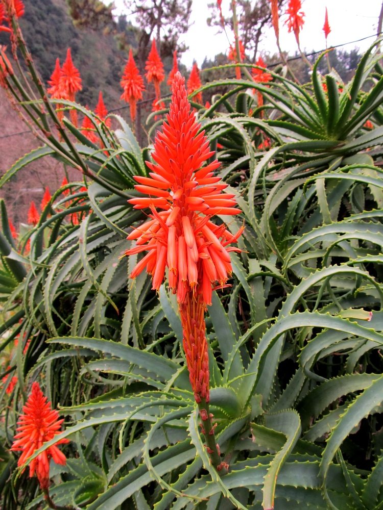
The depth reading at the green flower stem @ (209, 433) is 31.0 cm.
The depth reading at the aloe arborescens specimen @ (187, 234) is 28.2 cm.
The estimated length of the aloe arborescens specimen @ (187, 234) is 27.8 cm.
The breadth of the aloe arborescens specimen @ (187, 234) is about 7.8 cm.
